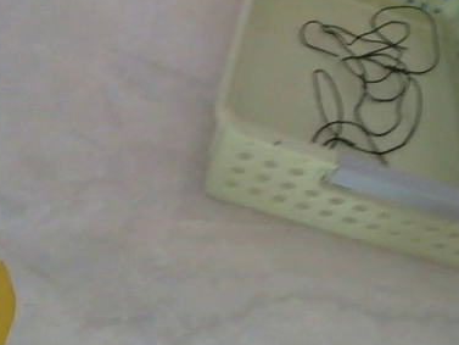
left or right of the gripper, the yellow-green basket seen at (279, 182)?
right

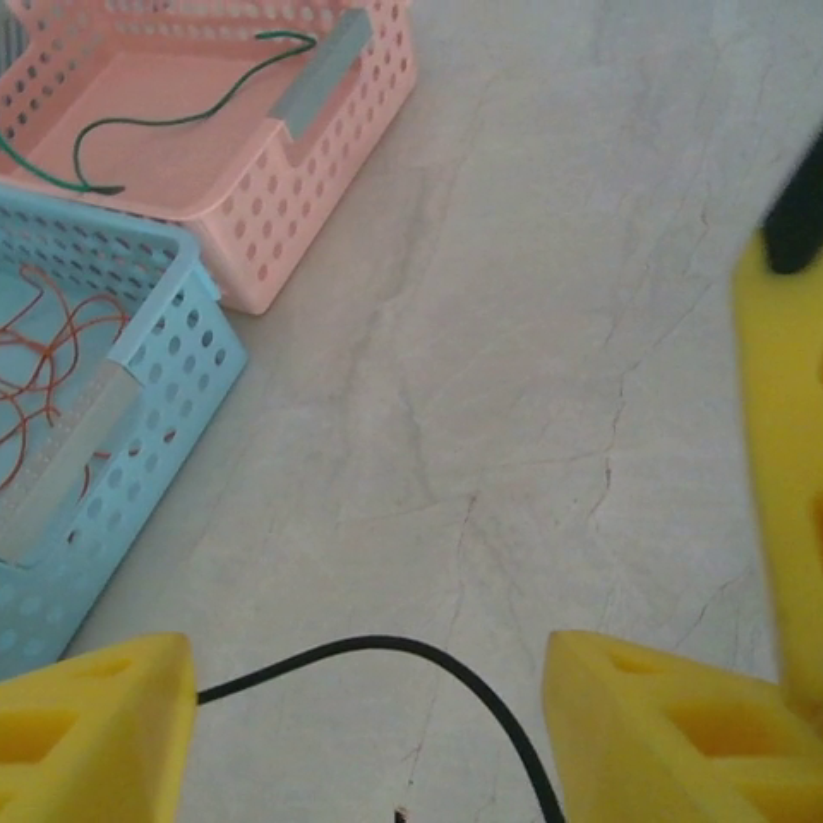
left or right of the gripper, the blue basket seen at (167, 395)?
left

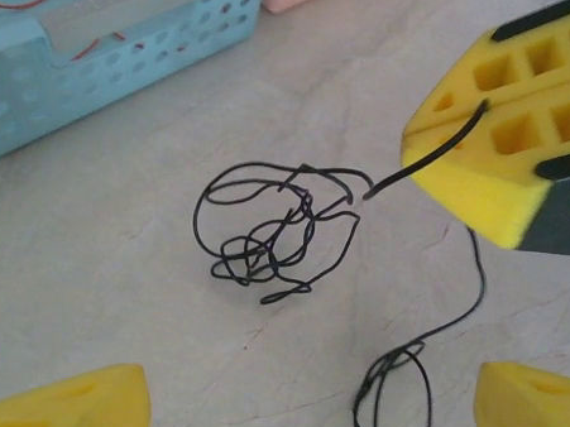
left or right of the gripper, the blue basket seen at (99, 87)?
left

